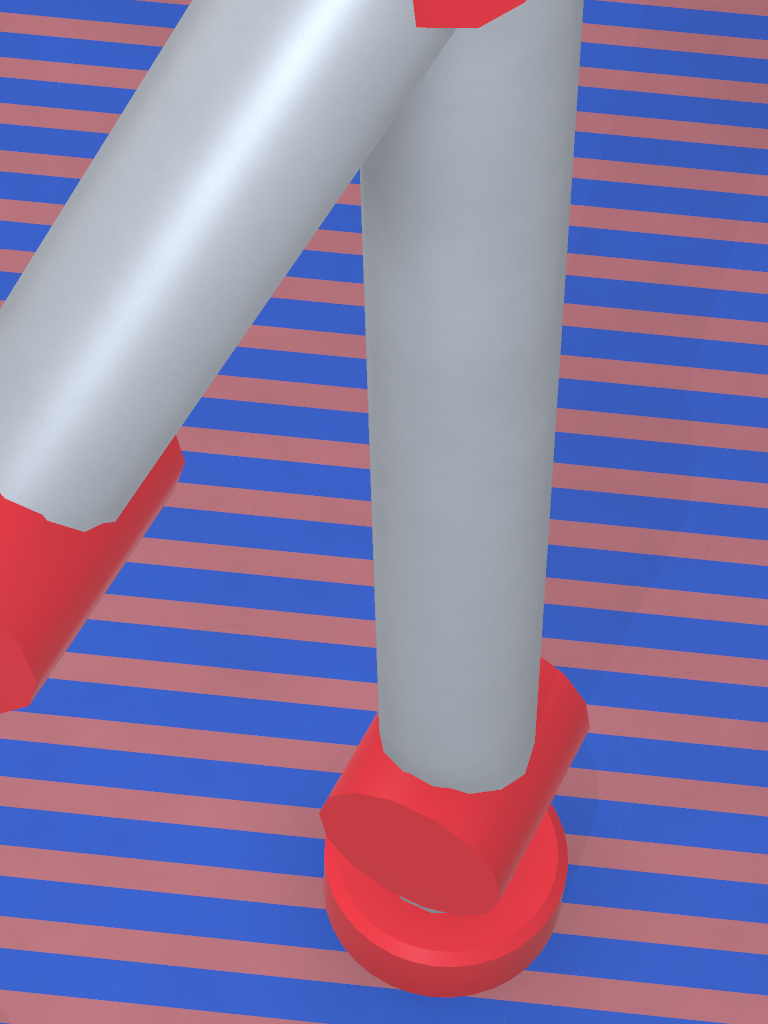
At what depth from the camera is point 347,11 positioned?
51.8 centimetres

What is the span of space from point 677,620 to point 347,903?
0.644ft

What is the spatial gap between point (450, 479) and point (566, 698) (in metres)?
0.19

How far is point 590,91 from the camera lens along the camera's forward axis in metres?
1.16

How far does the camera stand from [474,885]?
32.53 inches

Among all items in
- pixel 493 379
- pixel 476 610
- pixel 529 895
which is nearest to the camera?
pixel 493 379

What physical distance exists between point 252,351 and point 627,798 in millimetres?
259

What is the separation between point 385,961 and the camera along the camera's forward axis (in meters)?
0.89

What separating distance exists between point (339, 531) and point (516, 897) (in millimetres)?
193

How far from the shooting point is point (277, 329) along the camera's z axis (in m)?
1.08

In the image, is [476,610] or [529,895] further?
[529,895]

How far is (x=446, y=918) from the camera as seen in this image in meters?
0.89

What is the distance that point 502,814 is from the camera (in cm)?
81.7

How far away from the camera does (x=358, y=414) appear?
105.2 cm

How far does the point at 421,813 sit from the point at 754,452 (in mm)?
307

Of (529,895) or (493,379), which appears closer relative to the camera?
(493,379)

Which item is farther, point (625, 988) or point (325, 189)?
point (625, 988)

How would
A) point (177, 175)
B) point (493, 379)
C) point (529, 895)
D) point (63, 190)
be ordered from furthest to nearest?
point (63, 190), point (529, 895), point (493, 379), point (177, 175)

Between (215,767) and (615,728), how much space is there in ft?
0.51

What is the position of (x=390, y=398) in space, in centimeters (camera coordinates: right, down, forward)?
(0.2, -3.0, 65.7)

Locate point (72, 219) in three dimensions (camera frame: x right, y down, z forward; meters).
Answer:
(-0.071, -0.066, 0.566)

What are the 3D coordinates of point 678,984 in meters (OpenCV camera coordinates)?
(0.108, 0.173, 0.912)

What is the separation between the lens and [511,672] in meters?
0.76
